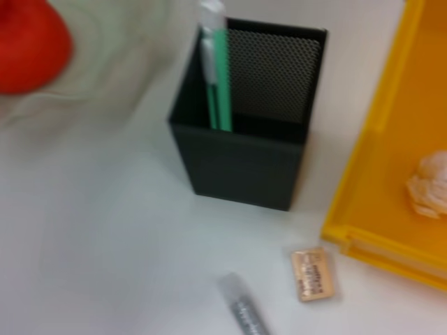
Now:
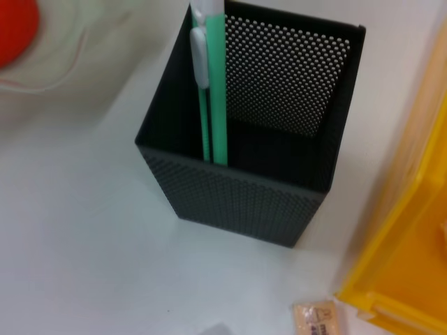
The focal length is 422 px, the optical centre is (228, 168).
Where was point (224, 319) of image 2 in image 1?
[236, 268]
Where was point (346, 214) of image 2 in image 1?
[329, 183]
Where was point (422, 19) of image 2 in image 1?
[385, 25]
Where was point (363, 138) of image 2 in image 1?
[341, 122]
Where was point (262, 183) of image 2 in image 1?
[258, 143]
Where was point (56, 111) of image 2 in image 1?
[91, 115]
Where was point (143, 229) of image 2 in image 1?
[167, 204]
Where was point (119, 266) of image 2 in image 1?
[150, 233]
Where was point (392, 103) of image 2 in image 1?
[363, 94]
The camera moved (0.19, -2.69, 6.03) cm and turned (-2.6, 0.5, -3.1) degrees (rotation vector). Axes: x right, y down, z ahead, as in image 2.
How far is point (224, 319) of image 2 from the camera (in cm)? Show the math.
In image 1: (236, 268)
Lens distortion: small
With the camera's turn undone = (236, 268) rotated by (2.6, -0.5, 3.1) degrees = (227, 248)
Disparity in y = 248 − 319 = -71 px
Pixels from centre = 248 − 168 = 80 px
Depth = (focal length × move down − pixels from centre × move ahead) ÷ disparity = (422 × (-2.69) − 80 × 6.03) ÷ (-71) = (-1135.18 − 482.4) ÷ (-71) = -1617.58 ÷ (-71) = 22.8 cm
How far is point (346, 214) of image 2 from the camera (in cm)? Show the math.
In image 1: (329, 183)
Lens distortion: small
With the camera's turn undone = (329, 183) rotated by (2.6, -0.5, 3.1) degrees = (325, 169)
Disparity in y = 169 − 214 = -45 px
Pixels from centre = 169 − 168 = 1 px
Depth = (focal length × move down − pixels from centre × move ahead) ÷ disparity = (422 × (-2.69) − 1 × 6.03) ÷ (-45) = (-1135.18 − 6.03) ÷ (-45) = -1141.21 ÷ (-45) = 25.4 cm
